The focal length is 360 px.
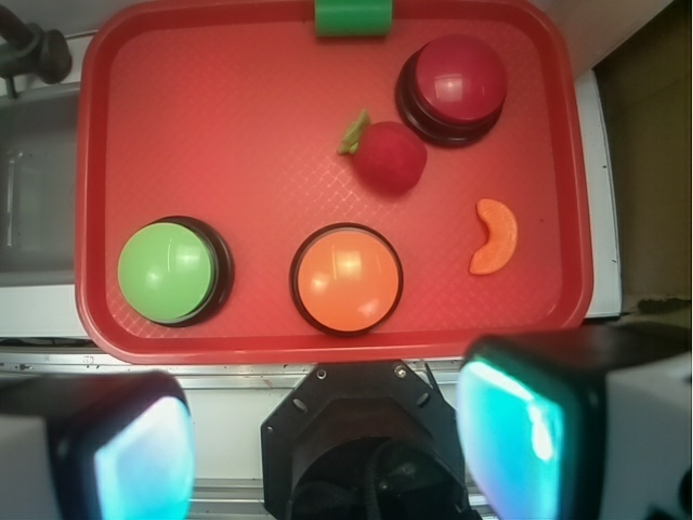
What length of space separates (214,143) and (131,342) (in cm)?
17.4

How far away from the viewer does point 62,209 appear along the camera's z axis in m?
0.288

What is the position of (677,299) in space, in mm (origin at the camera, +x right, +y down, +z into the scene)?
(273, 27, 252)

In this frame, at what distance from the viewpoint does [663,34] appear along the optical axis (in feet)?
0.756

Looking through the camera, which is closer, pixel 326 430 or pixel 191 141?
pixel 326 430

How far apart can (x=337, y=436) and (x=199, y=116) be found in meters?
0.263

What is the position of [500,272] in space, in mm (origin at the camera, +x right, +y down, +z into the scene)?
(140, 6, 289)

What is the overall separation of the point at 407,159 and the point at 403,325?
0.417 feet

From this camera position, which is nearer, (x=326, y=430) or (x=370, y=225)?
(x=326, y=430)

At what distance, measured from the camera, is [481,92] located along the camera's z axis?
0.828ft

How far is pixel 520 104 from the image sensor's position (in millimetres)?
296

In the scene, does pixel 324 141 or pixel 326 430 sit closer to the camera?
pixel 326 430

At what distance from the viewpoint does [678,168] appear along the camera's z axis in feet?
0.797

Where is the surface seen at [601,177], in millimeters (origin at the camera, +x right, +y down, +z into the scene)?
(240, -78, 298)

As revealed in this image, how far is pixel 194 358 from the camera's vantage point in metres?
0.270

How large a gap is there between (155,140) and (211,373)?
0.195 metres

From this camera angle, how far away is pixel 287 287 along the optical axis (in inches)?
11.21

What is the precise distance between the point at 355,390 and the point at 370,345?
3.5 cm

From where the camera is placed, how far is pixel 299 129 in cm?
29.0

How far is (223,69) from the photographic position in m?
0.292

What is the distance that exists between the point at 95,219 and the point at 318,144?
0.192m
